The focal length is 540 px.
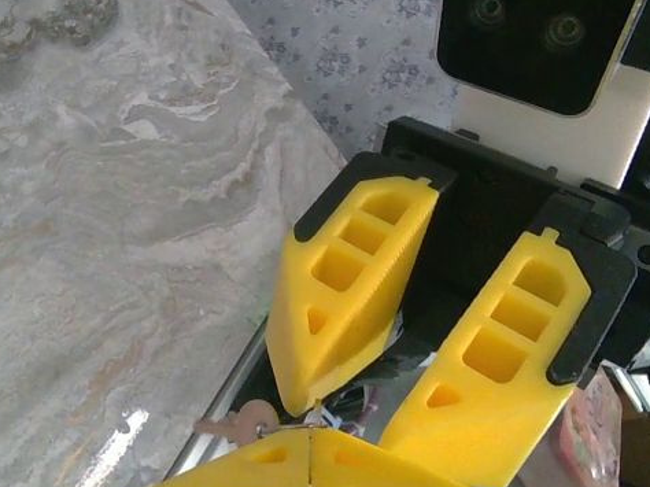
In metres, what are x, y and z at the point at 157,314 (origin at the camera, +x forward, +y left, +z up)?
(0.430, 0.137, -0.058)

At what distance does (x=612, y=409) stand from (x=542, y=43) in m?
0.948

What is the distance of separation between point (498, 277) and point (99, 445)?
0.339m

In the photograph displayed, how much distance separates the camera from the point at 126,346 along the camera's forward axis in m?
0.403

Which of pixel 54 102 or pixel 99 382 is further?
pixel 54 102

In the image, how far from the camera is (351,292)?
0.398 feet

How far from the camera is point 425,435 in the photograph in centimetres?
10.1

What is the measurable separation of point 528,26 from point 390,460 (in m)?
0.104

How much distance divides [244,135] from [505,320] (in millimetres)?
485

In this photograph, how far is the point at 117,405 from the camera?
0.382 m

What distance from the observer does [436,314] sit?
177 mm

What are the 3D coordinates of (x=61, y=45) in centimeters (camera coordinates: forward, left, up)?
(44.1, 22.1, 16.5)

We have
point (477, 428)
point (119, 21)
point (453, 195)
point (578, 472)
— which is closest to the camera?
point (477, 428)

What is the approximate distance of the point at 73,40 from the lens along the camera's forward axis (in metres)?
0.451

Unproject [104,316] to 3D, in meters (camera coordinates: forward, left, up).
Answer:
(0.397, 0.166, -0.055)

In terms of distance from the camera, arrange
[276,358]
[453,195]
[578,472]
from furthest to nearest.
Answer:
[578,472] → [453,195] → [276,358]

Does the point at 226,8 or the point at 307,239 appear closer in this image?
the point at 307,239

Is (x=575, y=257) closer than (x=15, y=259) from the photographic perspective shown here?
Yes

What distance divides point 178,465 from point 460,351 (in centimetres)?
35.6

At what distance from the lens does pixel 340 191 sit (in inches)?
5.55

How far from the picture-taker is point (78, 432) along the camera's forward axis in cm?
35.7

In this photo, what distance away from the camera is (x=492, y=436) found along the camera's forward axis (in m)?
0.105

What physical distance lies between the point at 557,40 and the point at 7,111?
0.395m
